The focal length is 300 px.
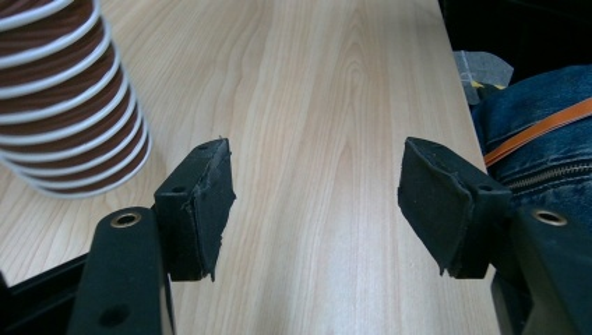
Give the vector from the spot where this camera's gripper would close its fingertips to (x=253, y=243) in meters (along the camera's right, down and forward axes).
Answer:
(-0.037, 0.043, 0.084)

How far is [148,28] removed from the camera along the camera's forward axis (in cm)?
32.1

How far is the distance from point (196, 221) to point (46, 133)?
13.3 centimetres

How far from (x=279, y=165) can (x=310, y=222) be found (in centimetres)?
5.2

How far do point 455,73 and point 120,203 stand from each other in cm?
34.8

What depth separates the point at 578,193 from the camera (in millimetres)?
214

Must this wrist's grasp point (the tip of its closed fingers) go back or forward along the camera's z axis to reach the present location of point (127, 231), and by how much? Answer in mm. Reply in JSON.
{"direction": "back", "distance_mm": 42}

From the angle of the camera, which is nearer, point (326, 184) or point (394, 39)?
point (326, 184)

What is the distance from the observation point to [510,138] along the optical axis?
28.2cm

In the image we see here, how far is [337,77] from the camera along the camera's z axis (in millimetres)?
305

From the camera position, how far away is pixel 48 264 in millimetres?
175

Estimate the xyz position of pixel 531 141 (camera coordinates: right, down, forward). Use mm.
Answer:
(208, -22, 263)

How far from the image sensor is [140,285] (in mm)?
55

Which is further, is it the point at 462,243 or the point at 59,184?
the point at 59,184

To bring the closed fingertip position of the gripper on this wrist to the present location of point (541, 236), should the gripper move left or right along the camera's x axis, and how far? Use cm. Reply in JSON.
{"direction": "right", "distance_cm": 3.6}

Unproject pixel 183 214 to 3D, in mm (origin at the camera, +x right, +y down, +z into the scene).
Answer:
(-28, 12, 75)

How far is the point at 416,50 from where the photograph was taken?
0.35 metres

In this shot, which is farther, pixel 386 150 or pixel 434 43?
pixel 434 43

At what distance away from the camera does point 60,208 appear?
0.20m

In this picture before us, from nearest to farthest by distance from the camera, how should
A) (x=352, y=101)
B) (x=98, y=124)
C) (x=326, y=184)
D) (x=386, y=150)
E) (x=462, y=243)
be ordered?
1. (x=462, y=243)
2. (x=98, y=124)
3. (x=326, y=184)
4. (x=386, y=150)
5. (x=352, y=101)

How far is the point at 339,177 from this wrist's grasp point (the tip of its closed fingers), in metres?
0.12

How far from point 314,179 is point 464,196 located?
0.541 ft

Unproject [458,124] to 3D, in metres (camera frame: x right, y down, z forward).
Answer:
(0.155, -0.040, 0.285)

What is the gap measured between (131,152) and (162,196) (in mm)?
154

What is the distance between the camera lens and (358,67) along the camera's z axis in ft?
1.05

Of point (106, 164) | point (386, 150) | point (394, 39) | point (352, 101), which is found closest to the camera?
point (106, 164)

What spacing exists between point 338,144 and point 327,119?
2.9 centimetres
